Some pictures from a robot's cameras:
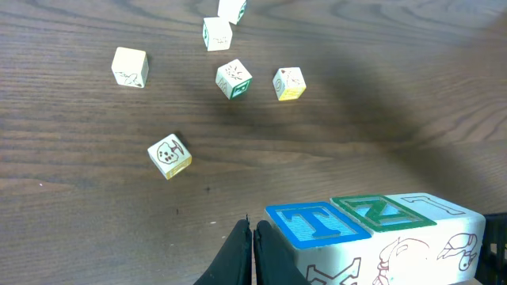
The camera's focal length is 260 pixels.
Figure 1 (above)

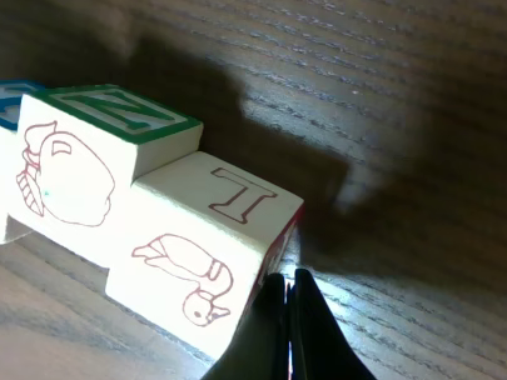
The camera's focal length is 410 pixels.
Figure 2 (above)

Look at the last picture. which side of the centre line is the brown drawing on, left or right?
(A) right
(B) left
B

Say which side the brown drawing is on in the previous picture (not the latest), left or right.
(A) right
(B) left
A

